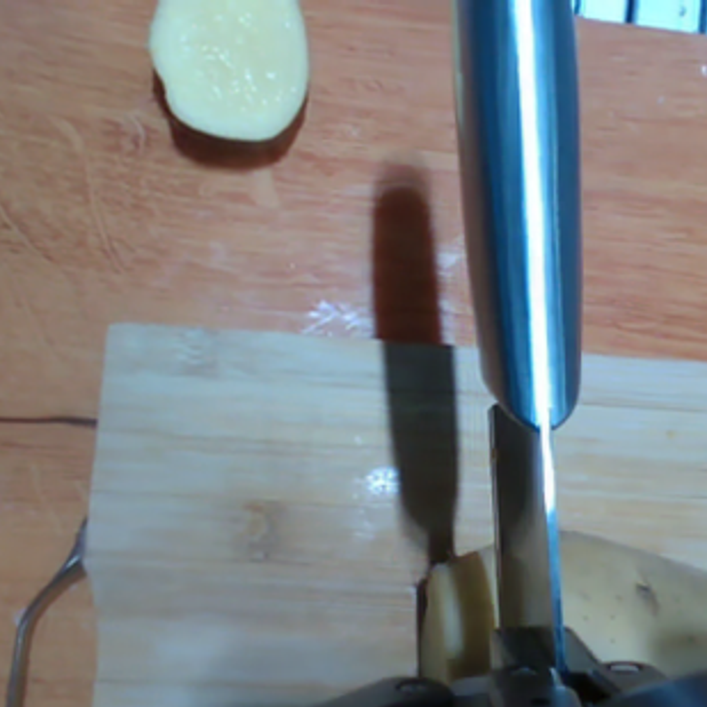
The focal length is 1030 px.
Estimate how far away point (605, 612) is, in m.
0.27
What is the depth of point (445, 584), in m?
0.29
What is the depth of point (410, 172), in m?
0.36
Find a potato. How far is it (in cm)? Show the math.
Position in the image: (232, 49)
Endpoints: (156, 70), (307, 70)
Size in the image = 307 − 156 = 151 px
Real size ≈ 5.0 cm
Depth = focal length × real size / size in the image = 1030 × 5.0 / 151 = 34.1 cm
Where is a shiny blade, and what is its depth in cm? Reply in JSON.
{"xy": [525, 506], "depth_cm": 18.7}
